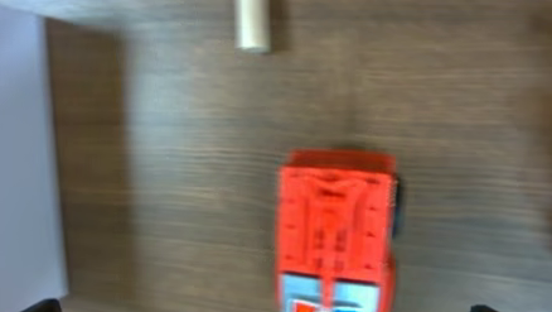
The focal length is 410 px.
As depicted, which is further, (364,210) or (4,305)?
(4,305)

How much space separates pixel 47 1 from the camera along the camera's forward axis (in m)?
0.258

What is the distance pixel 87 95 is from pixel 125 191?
66 mm

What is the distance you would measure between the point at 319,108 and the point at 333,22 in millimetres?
46

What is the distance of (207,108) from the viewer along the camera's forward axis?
24.4 centimetres

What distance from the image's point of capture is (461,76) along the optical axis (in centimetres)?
21.1

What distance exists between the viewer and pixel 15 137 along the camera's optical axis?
243 millimetres

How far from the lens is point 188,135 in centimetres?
24.9

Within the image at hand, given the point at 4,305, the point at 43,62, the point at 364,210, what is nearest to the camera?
the point at 364,210

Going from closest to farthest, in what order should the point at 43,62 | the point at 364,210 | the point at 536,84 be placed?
the point at 364,210 < the point at 536,84 < the point at 43,62

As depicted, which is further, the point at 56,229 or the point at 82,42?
the point at 56,229

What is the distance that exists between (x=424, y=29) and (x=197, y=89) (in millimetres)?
129

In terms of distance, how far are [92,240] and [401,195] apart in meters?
0.204

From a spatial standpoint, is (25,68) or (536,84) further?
(25,68)

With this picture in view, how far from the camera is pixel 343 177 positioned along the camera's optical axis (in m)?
0.163

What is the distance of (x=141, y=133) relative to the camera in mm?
256

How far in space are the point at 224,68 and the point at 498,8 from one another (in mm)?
145

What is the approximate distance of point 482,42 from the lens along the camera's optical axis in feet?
0.680

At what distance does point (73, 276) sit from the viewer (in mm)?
283

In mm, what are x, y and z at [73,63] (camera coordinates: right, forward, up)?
(-129, 259, 58)

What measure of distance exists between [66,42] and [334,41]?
0.553 ft

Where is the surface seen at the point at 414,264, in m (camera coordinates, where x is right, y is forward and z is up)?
(0.078, 0.229, -0.061)

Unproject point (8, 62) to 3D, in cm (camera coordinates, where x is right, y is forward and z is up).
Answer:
(-15.6, 23.7, 5.4)
